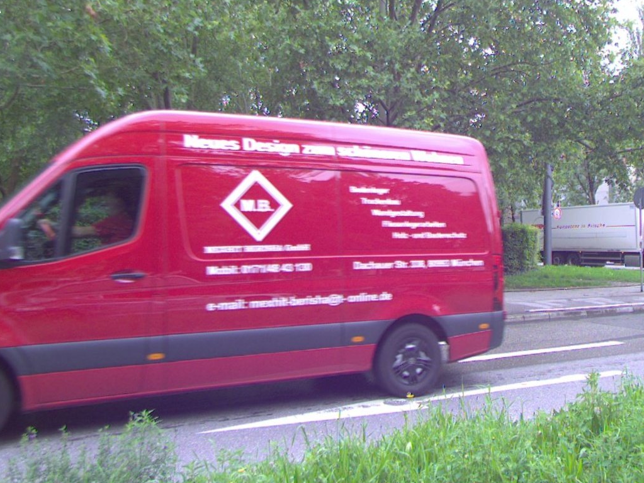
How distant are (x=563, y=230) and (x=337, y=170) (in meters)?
33.5

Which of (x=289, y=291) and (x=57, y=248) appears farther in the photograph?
(x=289, y=291)

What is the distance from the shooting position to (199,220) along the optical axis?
17.9 feet

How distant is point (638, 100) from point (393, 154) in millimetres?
12655

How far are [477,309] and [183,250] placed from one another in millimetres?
2924

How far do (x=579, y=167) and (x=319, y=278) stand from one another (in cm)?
6917

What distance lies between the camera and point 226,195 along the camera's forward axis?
5377mm

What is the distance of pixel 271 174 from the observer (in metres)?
5.57

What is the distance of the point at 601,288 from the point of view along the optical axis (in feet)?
53.9

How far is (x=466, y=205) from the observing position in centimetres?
624

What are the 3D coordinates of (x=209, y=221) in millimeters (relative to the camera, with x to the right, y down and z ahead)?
(-917, -159, 5300)

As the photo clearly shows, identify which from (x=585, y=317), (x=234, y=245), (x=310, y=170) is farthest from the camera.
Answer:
(x=585, y=317)

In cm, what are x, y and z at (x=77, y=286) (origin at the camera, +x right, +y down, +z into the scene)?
(-181, 32, 490)

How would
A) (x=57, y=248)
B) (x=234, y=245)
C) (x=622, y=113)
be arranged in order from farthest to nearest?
(x=622, y=113) > (x=234, y=245) > (x=57, y=248)

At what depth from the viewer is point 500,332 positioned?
6292mm

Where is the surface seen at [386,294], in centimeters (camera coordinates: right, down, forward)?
(62, 48, 581)

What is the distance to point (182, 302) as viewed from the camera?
5.16 metres

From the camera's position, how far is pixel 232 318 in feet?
17.4

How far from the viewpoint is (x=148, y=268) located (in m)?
5.09

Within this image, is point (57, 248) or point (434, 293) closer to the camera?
point (57, 248)

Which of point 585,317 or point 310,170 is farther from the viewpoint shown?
point 585,317

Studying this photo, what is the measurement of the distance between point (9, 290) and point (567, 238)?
116 ft

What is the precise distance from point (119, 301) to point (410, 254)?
258cm
